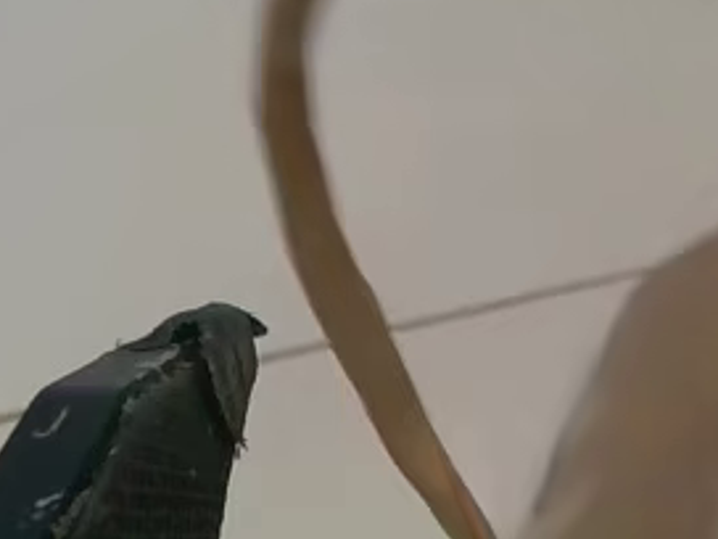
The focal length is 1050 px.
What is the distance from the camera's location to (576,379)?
0.869 feet

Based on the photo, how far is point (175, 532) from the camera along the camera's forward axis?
8.6 cm

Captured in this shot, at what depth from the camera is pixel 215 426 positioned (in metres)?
0.10

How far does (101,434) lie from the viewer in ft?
0.25

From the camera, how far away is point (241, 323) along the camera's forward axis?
0.346ft

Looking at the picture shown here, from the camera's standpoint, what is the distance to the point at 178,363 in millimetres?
91

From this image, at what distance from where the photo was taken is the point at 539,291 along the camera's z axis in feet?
0.95

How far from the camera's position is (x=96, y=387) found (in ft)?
0.27

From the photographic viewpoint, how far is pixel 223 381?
0.324ft
